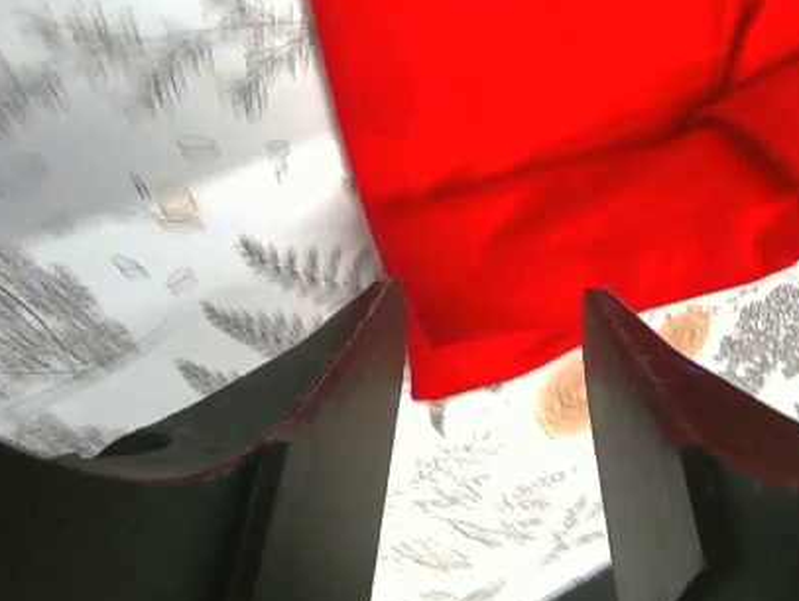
**What forward advance puts the fingertips level with the red cloth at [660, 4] (cm)?**
roughly 9.2 cm

**The gripper needs to line up with the red cloth; what side-to-side move does that take (cm)?**
4.4 cm to the right

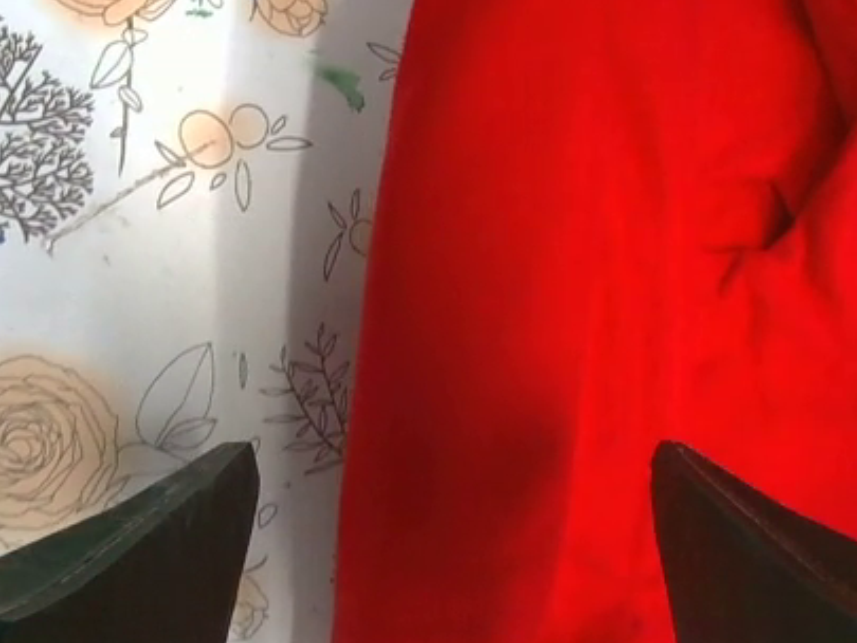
**What forward advance puts the fingertips level with the red cloth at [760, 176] (cm)?**
roughly 11.0 cm

**The gripper needs to line up with the red cloth; what side-to-side move does that take (cm)?**
8.7 cm to the right

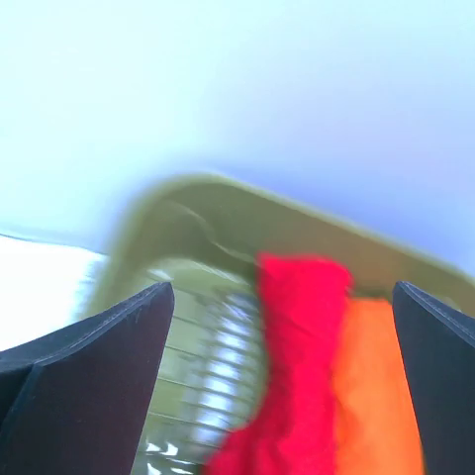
**The gripper needs to line up with the red cloth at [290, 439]; what side-to-side move does that take (cm)?**
0.6 cm to the right

